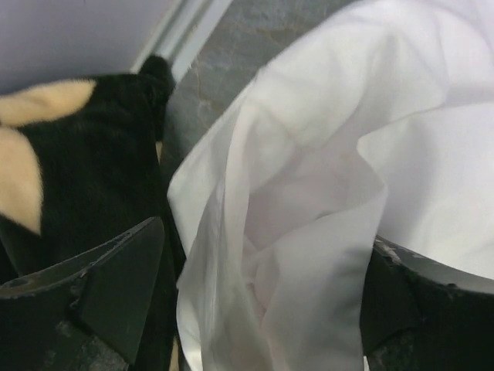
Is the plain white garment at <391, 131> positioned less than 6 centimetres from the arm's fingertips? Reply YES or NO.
NO.
